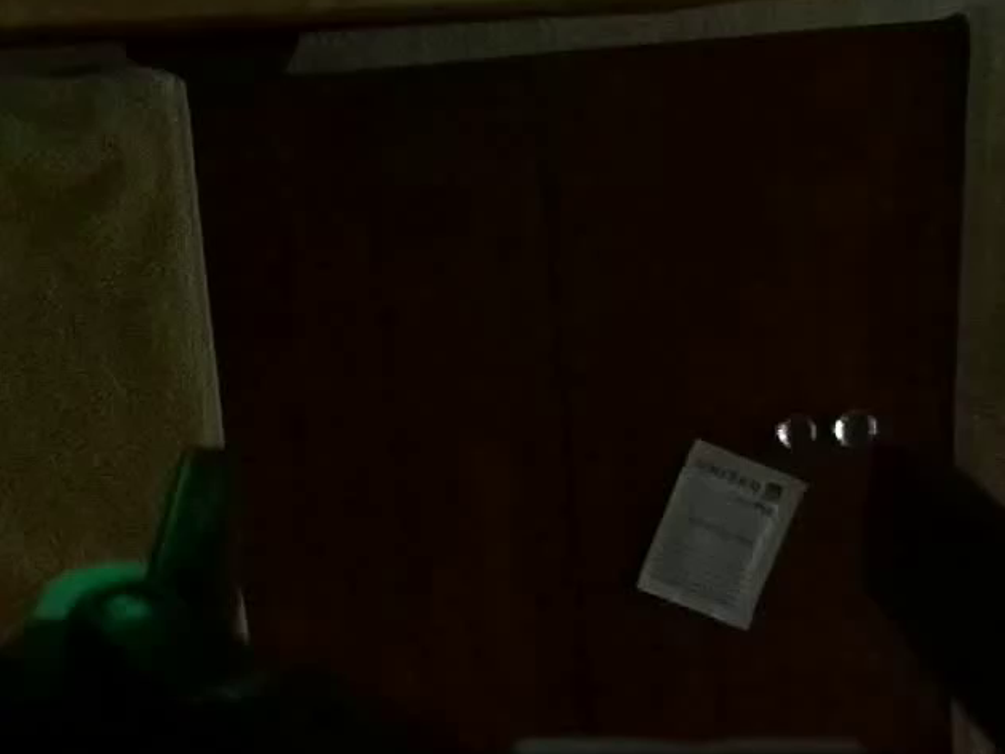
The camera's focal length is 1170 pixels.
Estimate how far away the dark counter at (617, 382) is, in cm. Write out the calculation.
Actual size: about 35.2 cm
Edge pixels: (219, 371), (951, 392)
Apparent size = sqrt((951 - 219)^2 + (392 - 371)^2) = 732 px
Depth = focal length * actual size / apparent size = 1170 * 35.2 / 732 = 56.3 cm
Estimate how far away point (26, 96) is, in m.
0.492
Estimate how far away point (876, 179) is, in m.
0.556
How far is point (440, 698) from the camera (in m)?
0.550
